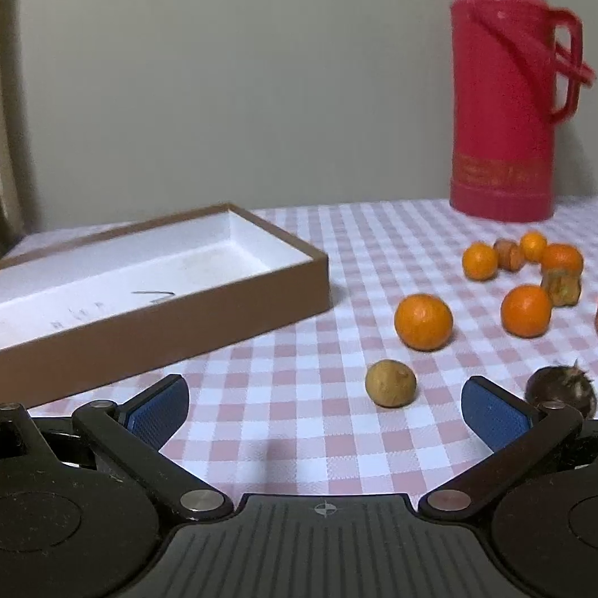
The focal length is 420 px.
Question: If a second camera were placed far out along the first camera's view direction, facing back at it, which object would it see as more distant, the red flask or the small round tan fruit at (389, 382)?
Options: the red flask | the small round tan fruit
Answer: the small round tan fruit

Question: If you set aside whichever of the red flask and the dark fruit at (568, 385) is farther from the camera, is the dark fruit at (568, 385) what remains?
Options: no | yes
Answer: yes

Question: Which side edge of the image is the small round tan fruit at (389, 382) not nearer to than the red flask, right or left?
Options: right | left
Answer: right

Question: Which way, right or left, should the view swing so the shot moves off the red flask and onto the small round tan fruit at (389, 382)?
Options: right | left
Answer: left

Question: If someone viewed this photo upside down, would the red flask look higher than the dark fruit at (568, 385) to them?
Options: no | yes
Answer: no

